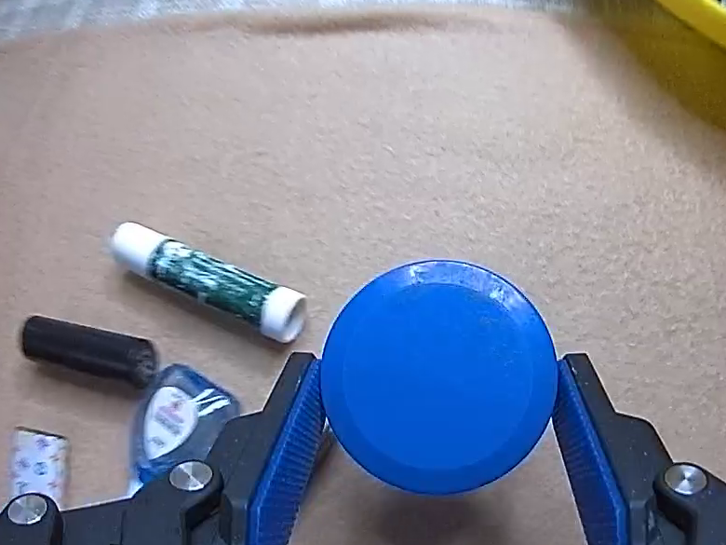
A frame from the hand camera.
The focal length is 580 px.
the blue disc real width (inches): 2
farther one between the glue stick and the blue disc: glue stick
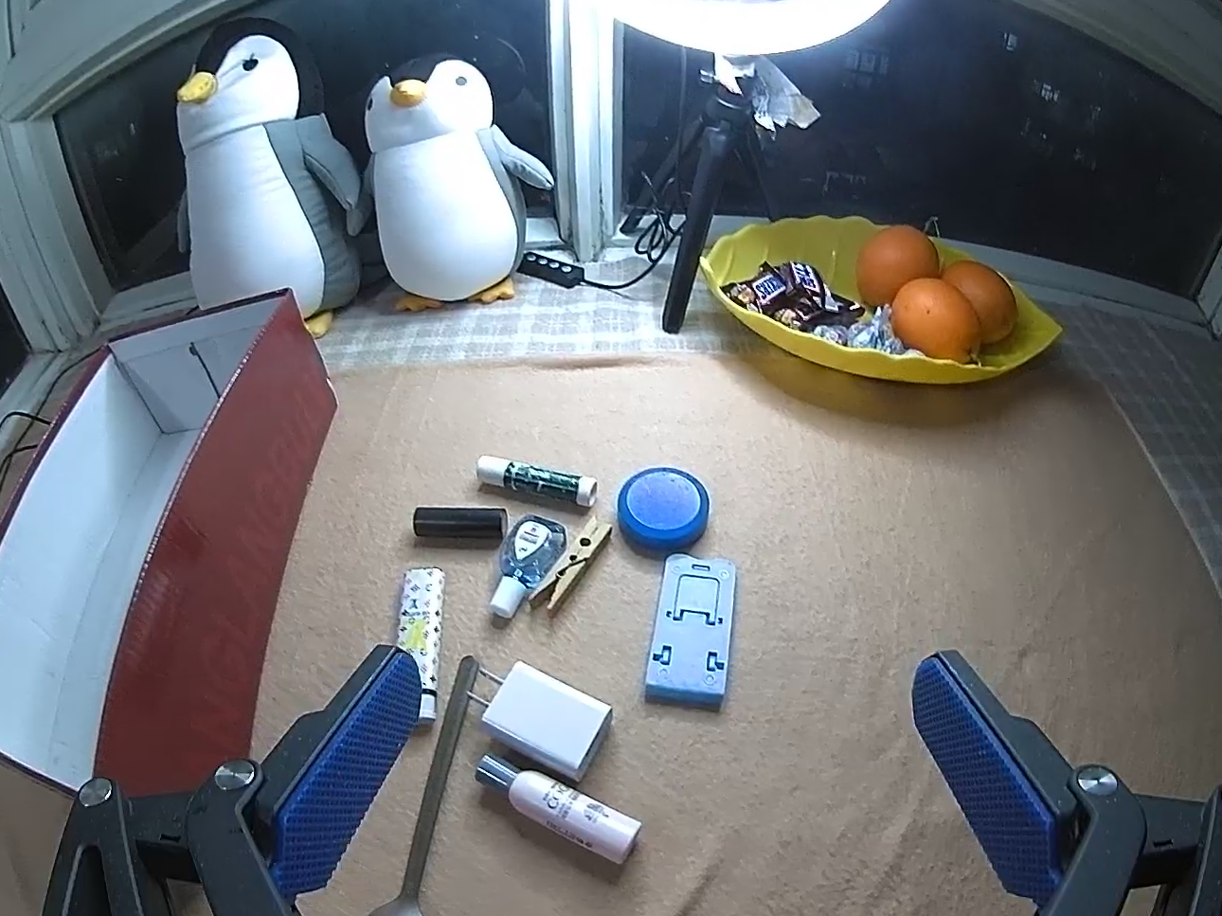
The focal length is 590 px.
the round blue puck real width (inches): 2
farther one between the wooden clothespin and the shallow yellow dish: shallow yellow dish
